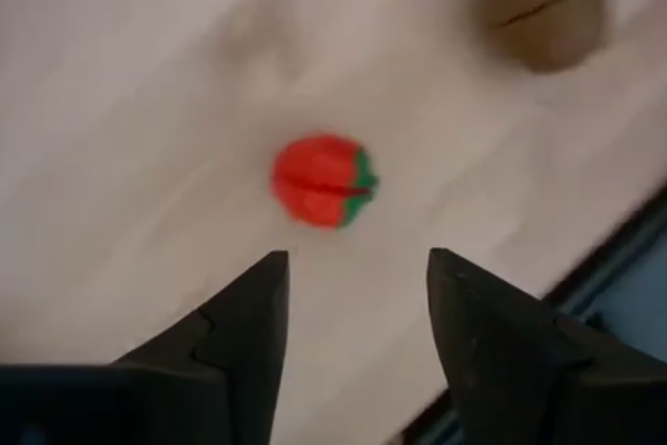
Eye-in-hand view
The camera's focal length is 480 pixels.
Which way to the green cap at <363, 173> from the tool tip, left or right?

Right, as far as I can tell.

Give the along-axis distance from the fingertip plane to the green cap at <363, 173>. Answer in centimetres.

Close to 9.1 cm.

